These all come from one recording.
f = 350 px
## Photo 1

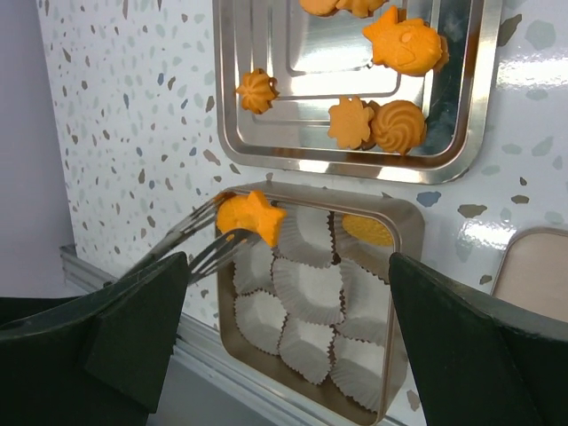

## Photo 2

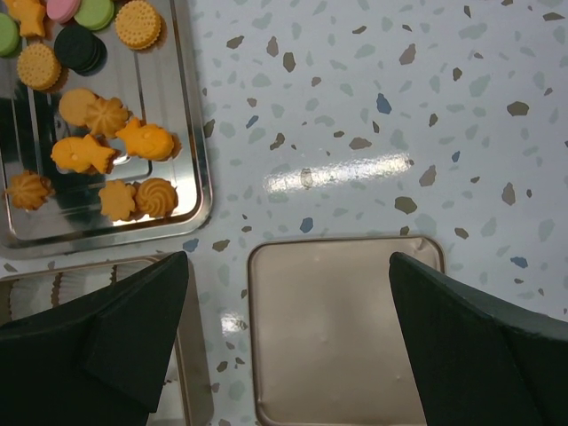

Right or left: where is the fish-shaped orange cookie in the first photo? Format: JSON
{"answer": "right"}
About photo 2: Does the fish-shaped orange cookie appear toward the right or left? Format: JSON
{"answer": "left"}
